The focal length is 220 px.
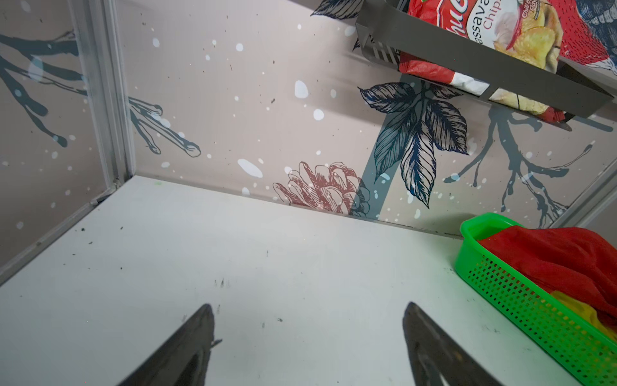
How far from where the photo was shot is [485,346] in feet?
1.18

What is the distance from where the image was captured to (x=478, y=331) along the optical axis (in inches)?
14.99

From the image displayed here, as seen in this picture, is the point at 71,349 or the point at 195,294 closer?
the point at 71,349

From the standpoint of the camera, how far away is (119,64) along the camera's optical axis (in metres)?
0.40

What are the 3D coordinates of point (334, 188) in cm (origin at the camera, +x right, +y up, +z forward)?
(7.0, -0.2, 56.6)

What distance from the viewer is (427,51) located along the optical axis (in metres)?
0.28

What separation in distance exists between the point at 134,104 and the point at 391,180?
604 millimetres

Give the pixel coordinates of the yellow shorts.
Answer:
(580, 311)

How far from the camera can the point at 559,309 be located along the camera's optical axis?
0.35 meters

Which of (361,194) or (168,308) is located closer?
(168,308)

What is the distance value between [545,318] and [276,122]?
0.60 m

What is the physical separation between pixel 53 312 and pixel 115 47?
39.3cm

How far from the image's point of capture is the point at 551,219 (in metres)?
0.66

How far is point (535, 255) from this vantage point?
441mm

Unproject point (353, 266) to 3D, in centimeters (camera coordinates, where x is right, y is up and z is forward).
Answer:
(9.1, -14.2, 42.3)

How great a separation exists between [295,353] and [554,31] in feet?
1.89

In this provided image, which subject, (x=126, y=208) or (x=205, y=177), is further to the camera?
(x=205, y=177)

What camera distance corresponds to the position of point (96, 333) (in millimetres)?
236
